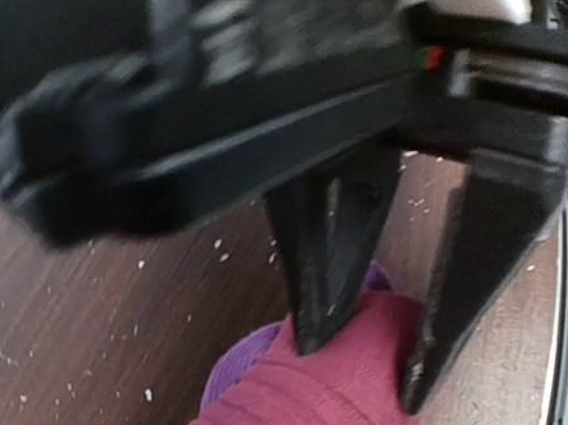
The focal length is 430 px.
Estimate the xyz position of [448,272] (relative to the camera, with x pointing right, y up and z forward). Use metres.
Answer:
(0.035, -0.012, 0.088)

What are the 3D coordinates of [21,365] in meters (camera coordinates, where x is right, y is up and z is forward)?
(-0.133, -0.075, 0.180)

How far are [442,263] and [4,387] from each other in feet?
0.684

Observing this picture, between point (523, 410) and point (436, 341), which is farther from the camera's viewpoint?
point (523, 410)

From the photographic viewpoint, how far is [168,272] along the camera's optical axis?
0.209 meters

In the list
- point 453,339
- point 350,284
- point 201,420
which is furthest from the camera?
point 350,284

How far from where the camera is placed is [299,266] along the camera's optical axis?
120 millimetres

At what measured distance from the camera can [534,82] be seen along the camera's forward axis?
76 millimetres

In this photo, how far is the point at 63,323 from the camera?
0.640ft

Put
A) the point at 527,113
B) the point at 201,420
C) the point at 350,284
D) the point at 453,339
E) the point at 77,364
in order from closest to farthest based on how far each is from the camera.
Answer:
1. the point at 527,113
2. the point at 453,339
3. the point at 201,420
4. the point at 350,284
5. the point at 77,364

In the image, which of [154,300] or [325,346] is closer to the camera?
[325,346]

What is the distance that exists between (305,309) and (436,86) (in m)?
0.073

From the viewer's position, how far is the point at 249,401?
0.374 ft

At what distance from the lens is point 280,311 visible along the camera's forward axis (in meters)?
0.184

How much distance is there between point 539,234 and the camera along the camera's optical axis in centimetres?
7.5

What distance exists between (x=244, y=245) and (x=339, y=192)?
94 mm

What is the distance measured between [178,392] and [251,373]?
0.057 metres

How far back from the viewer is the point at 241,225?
0.222 meters

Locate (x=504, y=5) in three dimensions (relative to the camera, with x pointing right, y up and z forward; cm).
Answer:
(4.4, 4.2, 7.3)

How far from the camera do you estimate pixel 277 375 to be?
120 millimetres

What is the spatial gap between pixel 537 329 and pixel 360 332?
3.58 inches

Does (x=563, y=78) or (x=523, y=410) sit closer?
(x=563, y=78)
